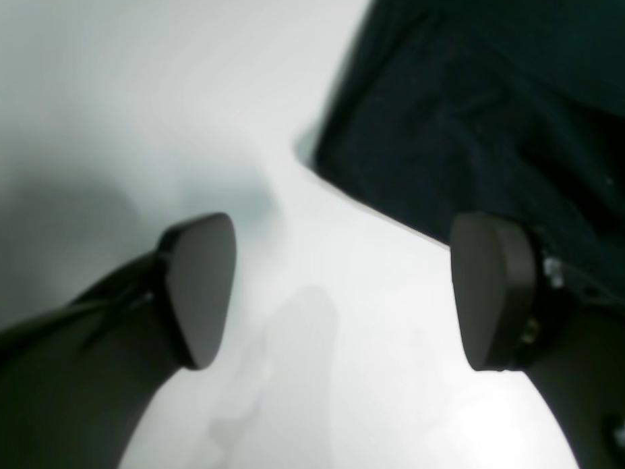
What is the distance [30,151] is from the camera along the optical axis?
20.1cm

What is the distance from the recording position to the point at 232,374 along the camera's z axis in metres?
0.180

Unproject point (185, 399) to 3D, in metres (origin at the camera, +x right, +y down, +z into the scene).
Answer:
(-0.059, 0.078, 0.177)

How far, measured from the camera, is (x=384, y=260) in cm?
19.6

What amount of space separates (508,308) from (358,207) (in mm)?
137

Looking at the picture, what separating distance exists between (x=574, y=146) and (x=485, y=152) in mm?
62

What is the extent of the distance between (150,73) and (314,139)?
99 mm

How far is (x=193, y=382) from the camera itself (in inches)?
7.05

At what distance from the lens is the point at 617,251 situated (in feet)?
0.684

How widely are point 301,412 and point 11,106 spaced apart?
0.215 meters

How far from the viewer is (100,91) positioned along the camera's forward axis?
21.1 cm

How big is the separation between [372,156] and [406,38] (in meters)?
0.087

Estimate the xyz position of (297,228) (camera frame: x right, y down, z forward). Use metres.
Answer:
(-0.007, -0.003, 0.199)

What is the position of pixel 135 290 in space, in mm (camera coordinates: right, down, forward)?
(-34, 11, 75)

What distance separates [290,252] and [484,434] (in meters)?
0.135

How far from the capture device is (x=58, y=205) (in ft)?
0.642

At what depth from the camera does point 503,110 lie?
224mm

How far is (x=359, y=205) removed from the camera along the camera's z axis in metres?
0.203
